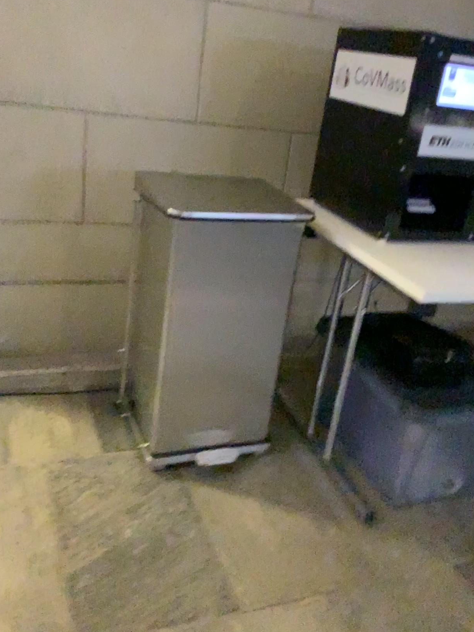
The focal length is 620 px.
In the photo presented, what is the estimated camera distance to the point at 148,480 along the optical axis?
174cm

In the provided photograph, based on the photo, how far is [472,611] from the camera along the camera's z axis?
147 centimetres

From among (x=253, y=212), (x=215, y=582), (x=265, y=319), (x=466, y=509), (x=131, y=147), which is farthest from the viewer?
(x=131, y=147)

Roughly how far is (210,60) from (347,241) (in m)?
0.92

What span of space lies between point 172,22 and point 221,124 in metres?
0.37

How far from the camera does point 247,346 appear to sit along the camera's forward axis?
171 cm

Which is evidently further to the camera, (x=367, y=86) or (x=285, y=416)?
(x=285, y=416)

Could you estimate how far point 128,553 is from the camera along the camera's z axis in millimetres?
1490

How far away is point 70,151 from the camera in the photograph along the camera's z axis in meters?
2.06

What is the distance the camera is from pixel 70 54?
6.33 ft

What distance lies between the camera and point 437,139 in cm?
153

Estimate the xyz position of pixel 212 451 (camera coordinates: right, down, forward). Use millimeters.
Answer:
(-71, 398, 1838)

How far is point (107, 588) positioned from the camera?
1.39 m

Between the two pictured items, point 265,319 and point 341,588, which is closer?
point 341,588

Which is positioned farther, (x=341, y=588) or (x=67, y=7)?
(x=67, y=7)

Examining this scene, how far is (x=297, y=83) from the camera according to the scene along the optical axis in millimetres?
2223

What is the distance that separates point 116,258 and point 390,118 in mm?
1152

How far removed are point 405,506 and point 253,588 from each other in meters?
0.56

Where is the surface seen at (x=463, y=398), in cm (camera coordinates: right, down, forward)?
(64, 23, 174)

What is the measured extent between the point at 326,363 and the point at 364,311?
262 mm

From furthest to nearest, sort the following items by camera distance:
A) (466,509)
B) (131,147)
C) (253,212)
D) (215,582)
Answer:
1. (131,147)
2. (466,509)
3. (253,212)
4. (215,582)

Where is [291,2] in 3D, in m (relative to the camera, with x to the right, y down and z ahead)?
(0.19, -1.08, 2.09)

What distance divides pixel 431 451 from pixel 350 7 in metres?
1.55
